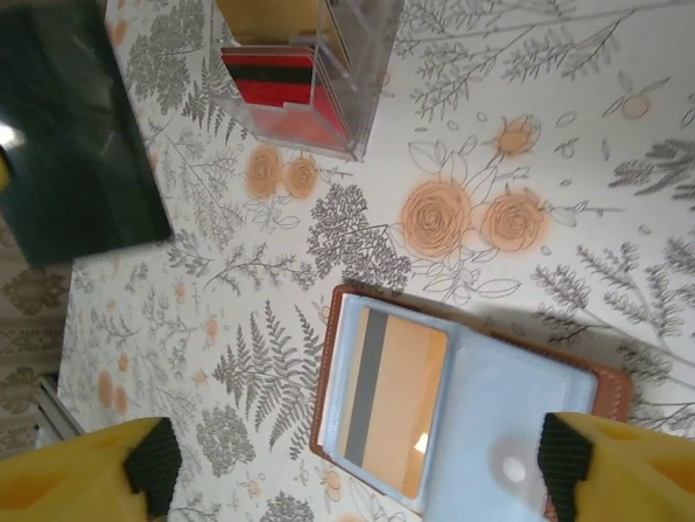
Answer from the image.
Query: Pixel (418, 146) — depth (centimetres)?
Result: Around 24.3 centimetres.
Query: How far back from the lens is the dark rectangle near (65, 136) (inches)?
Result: About 6.0 inches.
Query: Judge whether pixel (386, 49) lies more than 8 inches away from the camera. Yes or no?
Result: Yes.
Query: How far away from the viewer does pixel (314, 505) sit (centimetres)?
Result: Close to 28.0 centimetres.
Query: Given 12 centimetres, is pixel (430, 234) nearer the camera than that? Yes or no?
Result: No.
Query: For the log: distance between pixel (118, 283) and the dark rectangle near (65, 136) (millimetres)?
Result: 367 millimetres or so.
